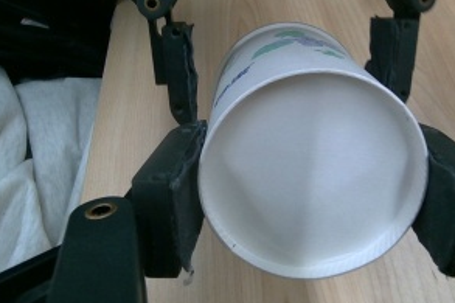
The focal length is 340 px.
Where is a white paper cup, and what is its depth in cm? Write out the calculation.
Position in the image: (314, 163)
Edge pixels: (208, 131), (426, 179)
Apparent size = √((426 − 208)² + (179 − 131)²) = 223 px
True size ≈ 5.2 cm
Depth = focal length × true size ÷ apparent size = 340 × 5.2 ÷ 223 = 7.9 cm
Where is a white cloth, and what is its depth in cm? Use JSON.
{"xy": [13, 195], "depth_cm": 22.6}
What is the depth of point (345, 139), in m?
0.077
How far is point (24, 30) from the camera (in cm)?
27.6
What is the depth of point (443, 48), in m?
0.266
